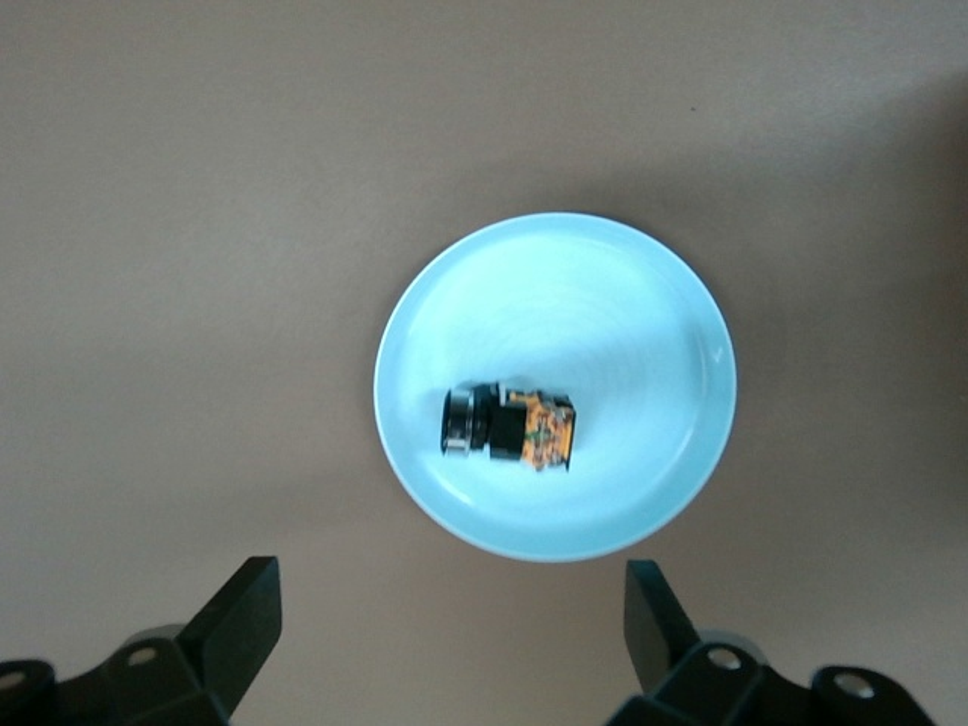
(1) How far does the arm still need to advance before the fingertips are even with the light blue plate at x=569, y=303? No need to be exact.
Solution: Still 15 centimeters.
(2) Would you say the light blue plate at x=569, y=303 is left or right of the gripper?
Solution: Looks like right.
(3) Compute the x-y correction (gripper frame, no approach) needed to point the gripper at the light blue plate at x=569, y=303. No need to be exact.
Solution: It's 5 centimeters to the right and 8 centimeters up in the gripper's frame.
